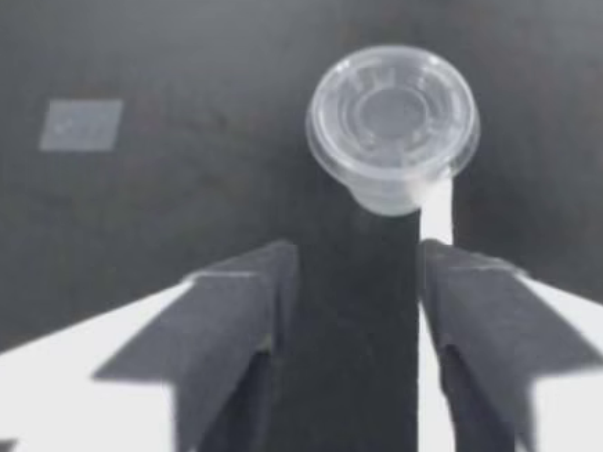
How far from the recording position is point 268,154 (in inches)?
10.66

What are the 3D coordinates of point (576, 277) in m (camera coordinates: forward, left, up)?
(0.242, -0.076, -0.014)

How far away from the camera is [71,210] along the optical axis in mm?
267

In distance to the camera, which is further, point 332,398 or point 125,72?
point 125,72

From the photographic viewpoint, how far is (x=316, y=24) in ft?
0.965

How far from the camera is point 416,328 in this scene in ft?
0.786

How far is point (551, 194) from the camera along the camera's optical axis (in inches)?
10.05

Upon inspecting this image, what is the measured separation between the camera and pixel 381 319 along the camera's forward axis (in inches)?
9.52

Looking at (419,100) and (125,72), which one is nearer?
(419,100)

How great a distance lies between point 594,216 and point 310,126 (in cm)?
8.7

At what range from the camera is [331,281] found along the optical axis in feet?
0.816

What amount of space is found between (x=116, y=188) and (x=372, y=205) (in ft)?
0.256

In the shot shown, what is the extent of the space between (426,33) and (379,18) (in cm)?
1.7

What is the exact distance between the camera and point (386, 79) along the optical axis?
24.0cm

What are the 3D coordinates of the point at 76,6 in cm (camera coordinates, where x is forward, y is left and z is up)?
(30.6, 7.6, 7.5)

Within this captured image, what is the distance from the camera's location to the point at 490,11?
0.290 m

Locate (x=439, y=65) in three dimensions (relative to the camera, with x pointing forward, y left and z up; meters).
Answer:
(0.239, -0.037, 0.044)

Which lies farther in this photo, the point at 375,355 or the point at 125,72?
the point at 125,72

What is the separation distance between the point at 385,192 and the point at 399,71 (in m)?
0.034

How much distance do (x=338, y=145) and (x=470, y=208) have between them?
0.049 meters

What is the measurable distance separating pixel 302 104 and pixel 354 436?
0.351ft
